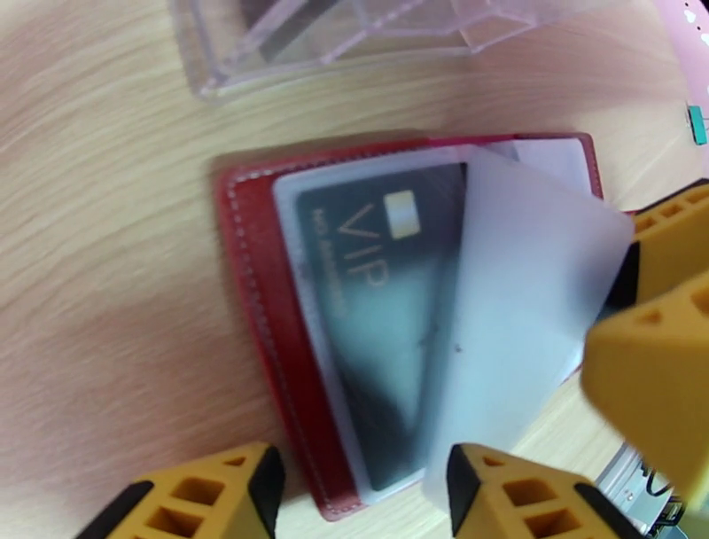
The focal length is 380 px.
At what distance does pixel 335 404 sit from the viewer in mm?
91

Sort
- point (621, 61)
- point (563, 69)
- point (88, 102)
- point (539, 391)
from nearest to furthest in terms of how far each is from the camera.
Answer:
point (88, 102) < point (539, 391) < point (563, 69) < point (621, 61)

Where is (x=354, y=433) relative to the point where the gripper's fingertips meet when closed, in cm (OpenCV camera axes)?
(-0.3, -0.7, 0.4)

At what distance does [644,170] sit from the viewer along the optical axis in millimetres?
182

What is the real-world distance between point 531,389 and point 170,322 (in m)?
0.096

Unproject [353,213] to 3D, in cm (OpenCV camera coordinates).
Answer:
(-0.1, -1.5, 8.8)

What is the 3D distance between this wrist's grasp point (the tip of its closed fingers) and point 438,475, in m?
0.033

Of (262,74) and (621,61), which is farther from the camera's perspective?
(621,61)

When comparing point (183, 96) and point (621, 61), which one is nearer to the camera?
point (183, 96)

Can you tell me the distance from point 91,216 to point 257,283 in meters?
0.045

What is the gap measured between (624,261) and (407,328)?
2.40 inches

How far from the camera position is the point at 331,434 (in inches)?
3.61

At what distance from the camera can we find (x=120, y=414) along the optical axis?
7.5 centimetres

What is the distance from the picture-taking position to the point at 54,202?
0.064m

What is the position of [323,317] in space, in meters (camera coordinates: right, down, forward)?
(-0.008, 0.010, 0.087)

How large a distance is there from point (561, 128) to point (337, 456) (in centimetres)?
15.3

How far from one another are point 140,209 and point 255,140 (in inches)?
1.28

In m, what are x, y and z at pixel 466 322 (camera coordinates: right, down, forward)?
(0.031, 0.013, 0.101)

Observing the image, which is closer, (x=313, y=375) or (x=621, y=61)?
(x=313, y=375)

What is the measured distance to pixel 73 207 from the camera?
67 millimetres

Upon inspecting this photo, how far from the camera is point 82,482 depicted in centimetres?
6.9

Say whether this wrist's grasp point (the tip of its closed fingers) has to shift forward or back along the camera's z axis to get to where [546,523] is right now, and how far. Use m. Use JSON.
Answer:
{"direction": "back", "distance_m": 0.033}

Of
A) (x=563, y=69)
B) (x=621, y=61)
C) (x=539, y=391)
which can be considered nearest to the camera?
(x=539, y=391)

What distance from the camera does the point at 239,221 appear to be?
79mm

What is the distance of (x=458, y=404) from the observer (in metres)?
0.103

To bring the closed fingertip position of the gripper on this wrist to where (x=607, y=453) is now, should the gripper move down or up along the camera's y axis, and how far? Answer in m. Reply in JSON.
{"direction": "down", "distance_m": 0.077}

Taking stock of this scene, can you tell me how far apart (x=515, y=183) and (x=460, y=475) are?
75 millimetres
